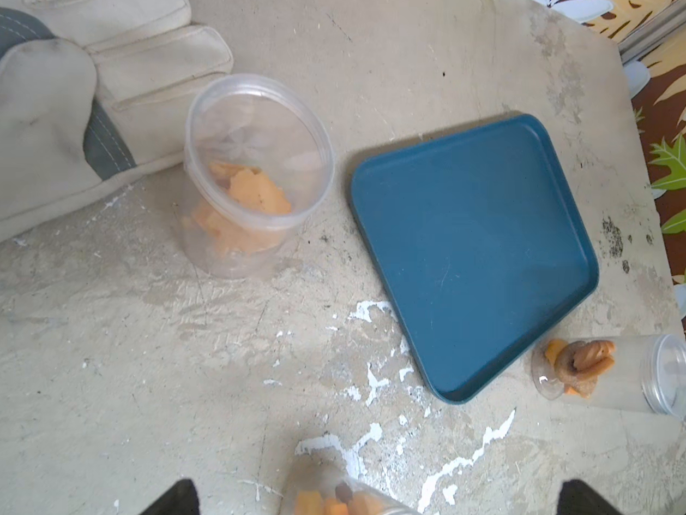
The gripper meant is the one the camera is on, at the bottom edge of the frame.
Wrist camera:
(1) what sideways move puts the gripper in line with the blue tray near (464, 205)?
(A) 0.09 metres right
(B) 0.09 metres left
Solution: (A)
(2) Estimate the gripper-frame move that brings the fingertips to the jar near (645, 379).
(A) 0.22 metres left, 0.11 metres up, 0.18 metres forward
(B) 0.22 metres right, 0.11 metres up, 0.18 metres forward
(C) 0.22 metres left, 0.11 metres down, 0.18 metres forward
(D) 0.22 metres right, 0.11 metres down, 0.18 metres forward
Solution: (D)
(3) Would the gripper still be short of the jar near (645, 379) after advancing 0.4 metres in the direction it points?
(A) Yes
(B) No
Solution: (B)
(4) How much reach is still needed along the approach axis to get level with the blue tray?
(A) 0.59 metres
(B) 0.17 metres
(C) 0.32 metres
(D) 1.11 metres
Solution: (C)
